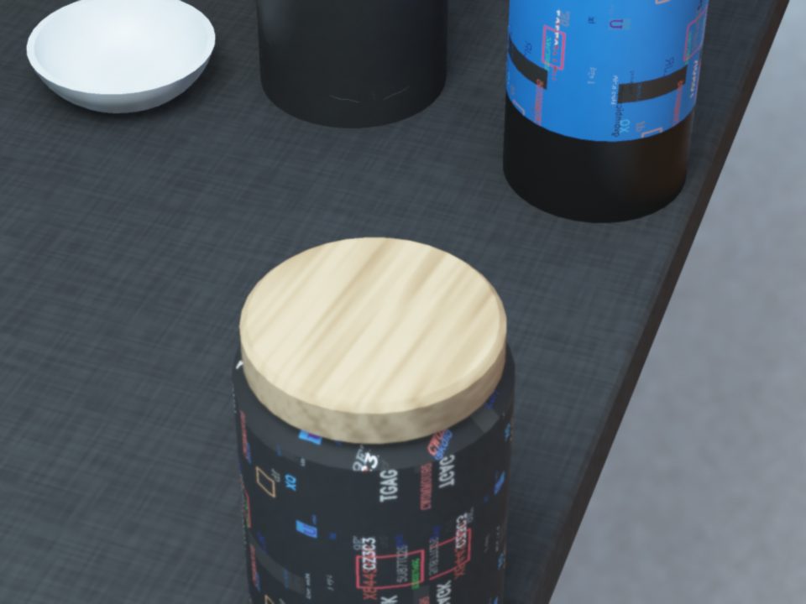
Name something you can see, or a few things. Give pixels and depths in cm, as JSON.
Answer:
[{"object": "bowl", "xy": [121, 52], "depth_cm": 83.2}]

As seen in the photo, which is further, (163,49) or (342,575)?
(163,49)

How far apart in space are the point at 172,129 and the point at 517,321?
0.188 m

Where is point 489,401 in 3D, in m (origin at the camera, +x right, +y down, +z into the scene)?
(0.024, 0.027, 0.514)

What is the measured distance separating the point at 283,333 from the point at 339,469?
0.041 meters

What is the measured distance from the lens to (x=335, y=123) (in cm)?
79.5

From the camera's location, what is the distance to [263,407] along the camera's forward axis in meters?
0.511

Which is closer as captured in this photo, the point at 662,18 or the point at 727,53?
the point at 662,18

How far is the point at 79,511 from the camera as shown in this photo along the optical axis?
24.64 inches

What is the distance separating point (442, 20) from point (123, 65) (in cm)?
14.4

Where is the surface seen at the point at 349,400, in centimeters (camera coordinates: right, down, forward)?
(-1.4, 2.6, 49.0)

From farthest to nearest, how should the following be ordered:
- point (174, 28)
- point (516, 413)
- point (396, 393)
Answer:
1. point (174, 28)
2. point (516, 413)
3. point (396, 393)

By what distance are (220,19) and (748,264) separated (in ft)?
3.317

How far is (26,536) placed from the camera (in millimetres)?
617

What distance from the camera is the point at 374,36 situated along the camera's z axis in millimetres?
767

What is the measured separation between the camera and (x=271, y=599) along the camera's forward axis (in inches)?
21.80

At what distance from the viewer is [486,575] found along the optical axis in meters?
0.552

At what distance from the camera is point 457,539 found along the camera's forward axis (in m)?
0.527
